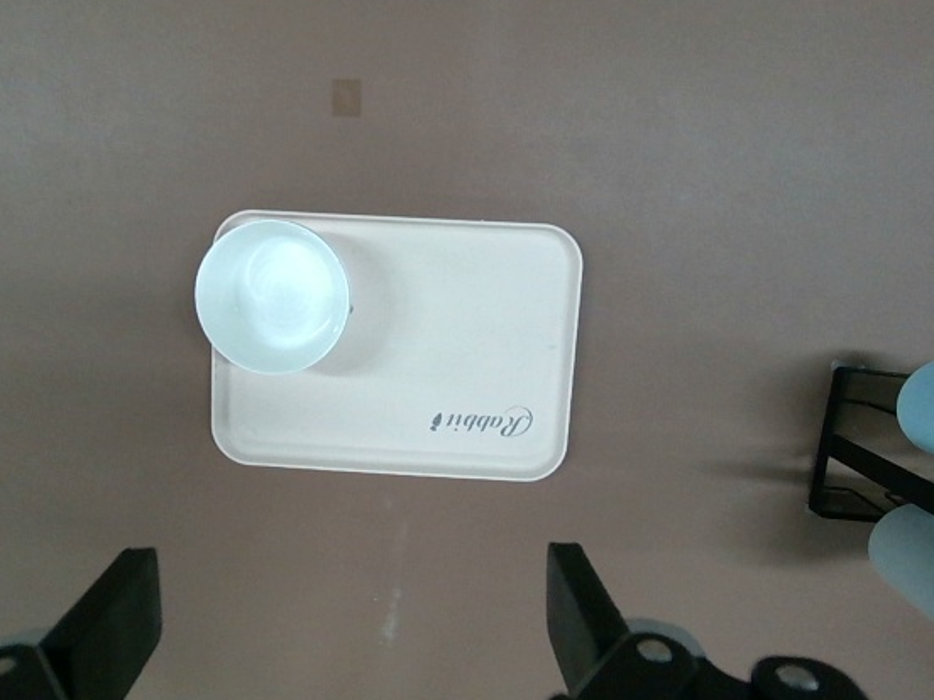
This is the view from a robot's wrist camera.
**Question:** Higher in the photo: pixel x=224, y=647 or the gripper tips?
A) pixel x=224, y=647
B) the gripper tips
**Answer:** B

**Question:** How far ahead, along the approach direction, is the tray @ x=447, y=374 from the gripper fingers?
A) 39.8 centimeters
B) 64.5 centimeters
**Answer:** A

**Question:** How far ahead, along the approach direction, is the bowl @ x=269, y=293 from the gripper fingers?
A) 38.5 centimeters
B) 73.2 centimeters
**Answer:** A

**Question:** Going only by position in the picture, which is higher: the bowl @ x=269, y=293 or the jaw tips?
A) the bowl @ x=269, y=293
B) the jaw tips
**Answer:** A

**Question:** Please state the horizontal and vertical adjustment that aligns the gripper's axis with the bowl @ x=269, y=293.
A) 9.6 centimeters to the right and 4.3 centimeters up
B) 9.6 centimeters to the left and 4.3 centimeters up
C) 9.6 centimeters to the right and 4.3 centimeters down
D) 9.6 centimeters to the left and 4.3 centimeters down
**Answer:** B

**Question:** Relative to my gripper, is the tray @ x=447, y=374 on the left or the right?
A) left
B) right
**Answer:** B

